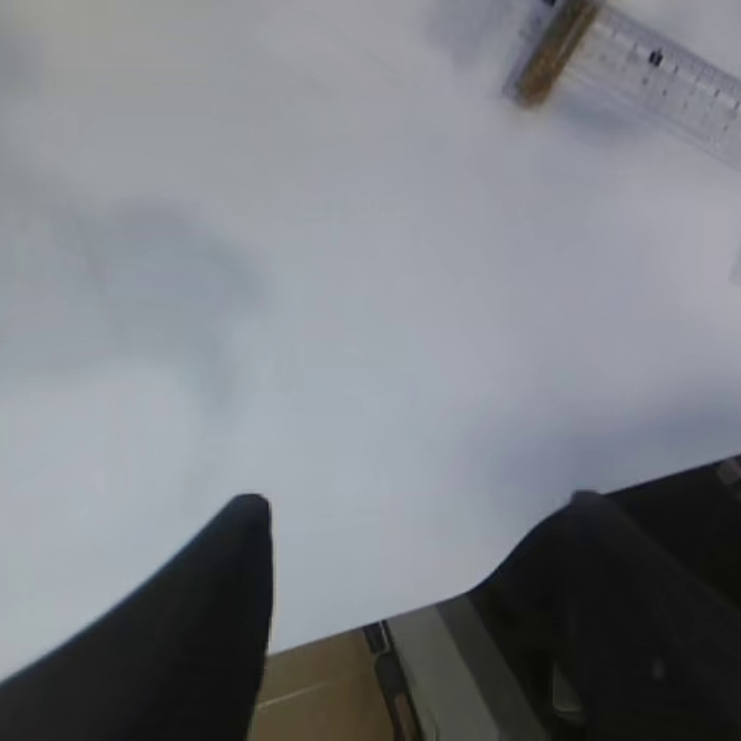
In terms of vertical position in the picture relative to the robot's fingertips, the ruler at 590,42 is further up.
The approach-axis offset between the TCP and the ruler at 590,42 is 24.3 cm.
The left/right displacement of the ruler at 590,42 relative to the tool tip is 7.4 cm to the right.
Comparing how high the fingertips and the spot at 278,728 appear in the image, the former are higher.
